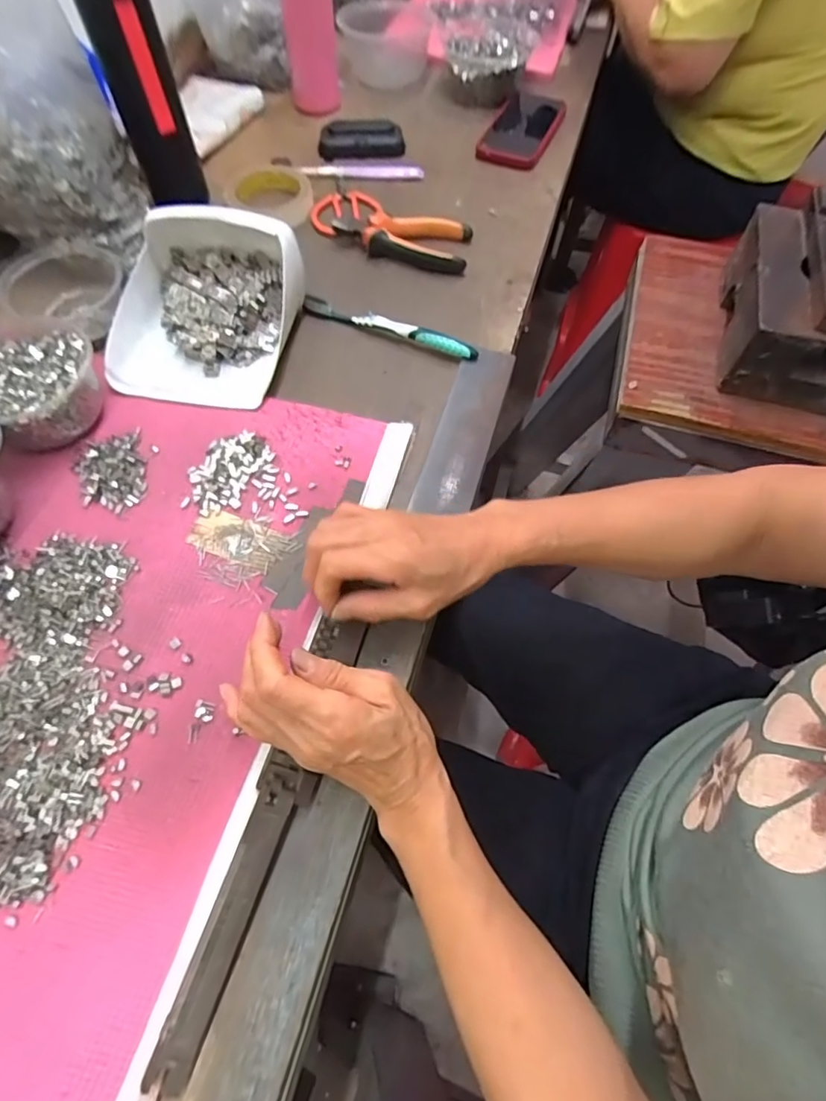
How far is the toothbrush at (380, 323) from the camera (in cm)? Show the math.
Edge pixels: (303, 301), (478, 355)
Physical size across the line of sight ≈ 18.1 cm
Size in pixels = √((478 - 303)² + (355 - 301)²) = 183 px
Focal length ≈ 540 px
Depth = focal length · physical size / size in pixels = 540 · 18.1 / 183 = 53.4 cm
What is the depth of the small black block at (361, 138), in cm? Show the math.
Edge pixels: (318, 143), (404, 138)
Physical size across the line of sight ≈ 11.1 cm
Size in pixels = √((404 - 318)² + (143 - 138)²) = 86 px
Depth = focal length · physical size / size in pixels = 540 · 11.1 / 86 = 69.7 cm
